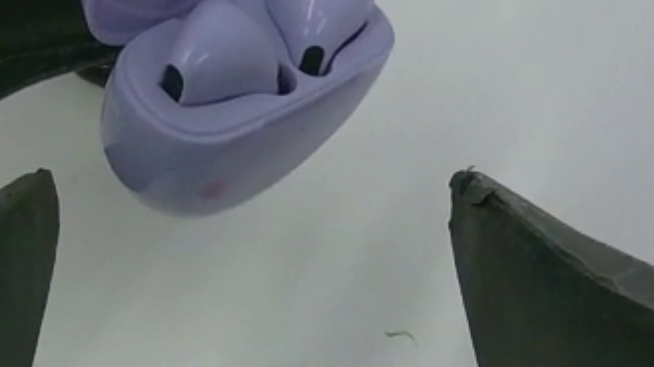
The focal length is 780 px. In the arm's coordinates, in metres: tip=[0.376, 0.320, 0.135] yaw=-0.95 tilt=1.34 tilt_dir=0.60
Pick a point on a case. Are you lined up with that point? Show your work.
Case: at (222, 148)
Spot straight below the gripper: (253, 186)
Error right in the picture ~ -0.008 m
Error up in the picture ~ -0.014 m (measured in the arm's xy plane; from this camera angle, the point appears above the landing spot)
Picture right, in the arm's axes = (cos(yaw), sin(yaw)) = (cos(-0.95), sin(-0.95)) = (0.582, -0.813)
Picture up, in the arm's axes = (-sin(yaw), cos(yaw)) = (0.813, 0.582)
Move = error right * picture right + error up * picture up = -0.008 * (0.582, -0.813) + (-0.014) * (0.813, 0.582) = (-0.016, -0.002) m
New position = tip + move = (0.376, 0.320) + (-0.016, -0.002) = (0.360, 0.318) m
Length of the move = sqrt((-0.016)**2 + (-0.002)**2) = 0.016 m
Lined up (within 0.02 m)? 0.016 < 0.02, so yes
